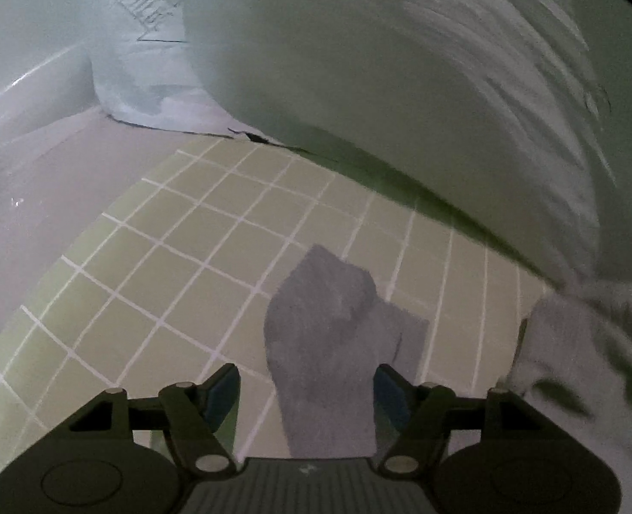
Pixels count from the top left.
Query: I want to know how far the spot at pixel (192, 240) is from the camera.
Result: About 213 millimetres
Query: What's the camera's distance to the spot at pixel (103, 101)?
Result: About 295 millimetres
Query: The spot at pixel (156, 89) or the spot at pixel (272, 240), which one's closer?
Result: The spot at pixel (272, 240)
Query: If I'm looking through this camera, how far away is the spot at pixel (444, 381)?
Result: About 182 millimetres
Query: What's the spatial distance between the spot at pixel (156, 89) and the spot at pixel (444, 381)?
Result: About 370 millimetres
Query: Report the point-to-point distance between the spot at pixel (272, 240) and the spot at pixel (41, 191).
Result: About 232 millimetres
